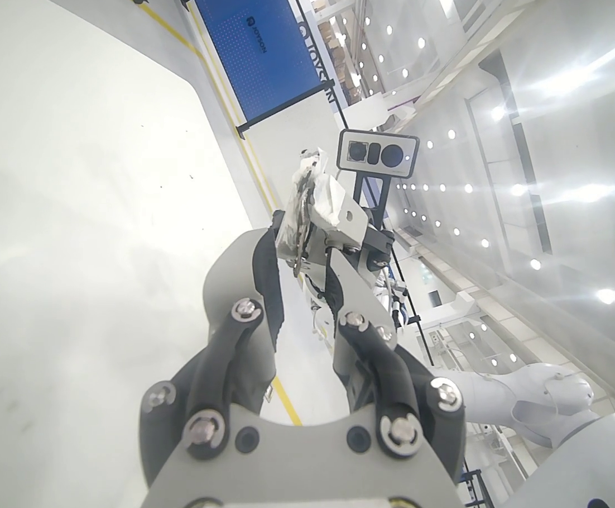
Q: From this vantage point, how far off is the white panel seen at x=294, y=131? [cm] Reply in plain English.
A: Measured from the camera, the white panel seen at x=294, y=131 is 289.9 cm away.
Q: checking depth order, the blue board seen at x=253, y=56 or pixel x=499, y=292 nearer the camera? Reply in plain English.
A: When the blue board seen at x=253, y=56 and pixel x=499, y=292 are compared by distance to the camera, the closer is the blue board seen at x=253, y=56.
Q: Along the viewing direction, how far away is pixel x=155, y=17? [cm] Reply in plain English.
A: Pixel x=155, y=17 appears at a camera distance of 196.2 cm.
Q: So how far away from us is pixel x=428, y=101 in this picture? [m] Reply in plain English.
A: Pixel x=428, y=101 sits 5.287 m from the camera.
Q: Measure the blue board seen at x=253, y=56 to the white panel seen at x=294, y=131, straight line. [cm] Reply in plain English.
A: The blue board seen at x=253, y=56 and the white panel seen at x=294, y=131 are 83.2 cm apart.
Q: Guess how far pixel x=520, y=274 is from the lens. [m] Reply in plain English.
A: In this image, the depth of pixel x=520, y=274 is roughly 4.608 m.
